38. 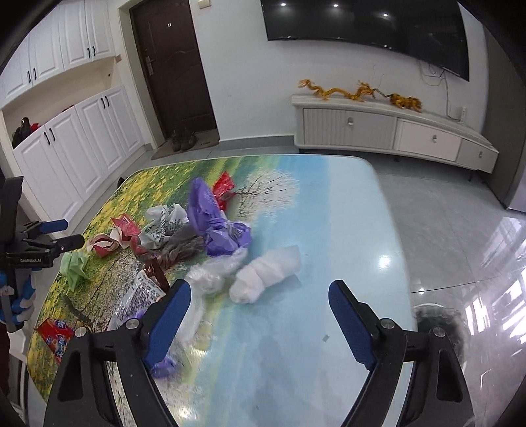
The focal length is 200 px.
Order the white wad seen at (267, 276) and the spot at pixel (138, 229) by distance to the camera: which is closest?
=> The white wad seen at (267, 276).
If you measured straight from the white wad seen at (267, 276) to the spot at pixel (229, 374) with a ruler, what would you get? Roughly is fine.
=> 10 centimetres.
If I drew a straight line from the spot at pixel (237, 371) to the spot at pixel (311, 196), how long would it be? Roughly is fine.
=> 24 centimetres.
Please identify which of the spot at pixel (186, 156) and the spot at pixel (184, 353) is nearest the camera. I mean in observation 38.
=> The spot at pixel (184, 353).
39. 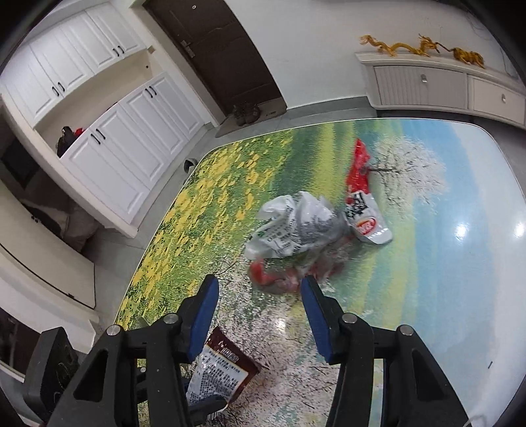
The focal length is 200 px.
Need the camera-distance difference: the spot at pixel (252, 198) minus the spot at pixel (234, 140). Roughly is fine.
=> -130 centimetres.
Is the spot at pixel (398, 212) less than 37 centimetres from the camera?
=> Yes.
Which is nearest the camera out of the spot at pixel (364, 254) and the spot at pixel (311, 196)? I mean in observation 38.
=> The spot at pixel (364, 254).
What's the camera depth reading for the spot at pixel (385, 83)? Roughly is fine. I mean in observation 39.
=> 66 centimetres.
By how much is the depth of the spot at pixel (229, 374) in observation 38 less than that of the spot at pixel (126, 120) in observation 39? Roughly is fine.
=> 112 centimetres.
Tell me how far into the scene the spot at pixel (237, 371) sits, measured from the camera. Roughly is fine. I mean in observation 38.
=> 14 centimetres.
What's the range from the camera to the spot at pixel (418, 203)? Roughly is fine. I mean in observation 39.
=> 15 centimetres.
